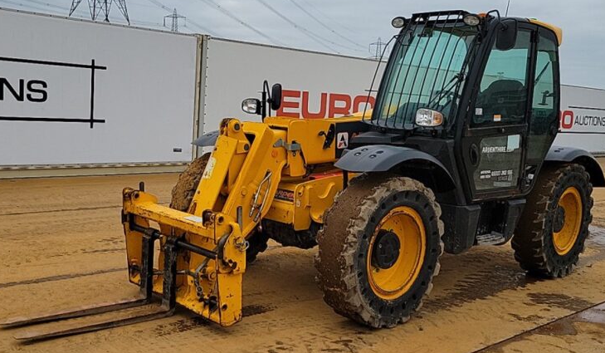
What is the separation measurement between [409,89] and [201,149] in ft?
26.1

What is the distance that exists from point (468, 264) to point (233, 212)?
2972mm

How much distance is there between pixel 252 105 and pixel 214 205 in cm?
100

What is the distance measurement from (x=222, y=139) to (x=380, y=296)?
160cm

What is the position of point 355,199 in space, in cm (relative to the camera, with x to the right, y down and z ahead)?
(36, 16, 433)

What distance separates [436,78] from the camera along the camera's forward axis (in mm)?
5117

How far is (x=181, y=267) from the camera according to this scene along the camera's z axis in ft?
14.9

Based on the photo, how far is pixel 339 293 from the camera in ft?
13.8

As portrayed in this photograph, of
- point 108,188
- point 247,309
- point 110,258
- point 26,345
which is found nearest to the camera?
point 26,345

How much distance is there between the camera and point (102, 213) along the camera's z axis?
8.28 metres

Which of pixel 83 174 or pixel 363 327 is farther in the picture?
pixel 83 174

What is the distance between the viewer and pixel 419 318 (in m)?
4.79

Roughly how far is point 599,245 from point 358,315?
15.4 ft

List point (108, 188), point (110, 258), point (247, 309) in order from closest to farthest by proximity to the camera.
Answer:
point (247, 309), point (110, 258), point (108, 188)

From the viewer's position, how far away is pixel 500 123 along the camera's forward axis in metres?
5.26

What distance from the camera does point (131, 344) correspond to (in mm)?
4012

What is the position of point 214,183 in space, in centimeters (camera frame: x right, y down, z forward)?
(-63, 5, 459)

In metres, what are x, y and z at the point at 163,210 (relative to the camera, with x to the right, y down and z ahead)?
(-0.97, 0.24, 4.53)

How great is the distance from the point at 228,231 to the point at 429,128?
1848 millimetres

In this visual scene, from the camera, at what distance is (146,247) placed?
183 inches

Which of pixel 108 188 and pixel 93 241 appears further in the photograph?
pixel 108 188

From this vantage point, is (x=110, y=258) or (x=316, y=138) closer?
(x=316, y=138)

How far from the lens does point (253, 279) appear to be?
5583 millimetres
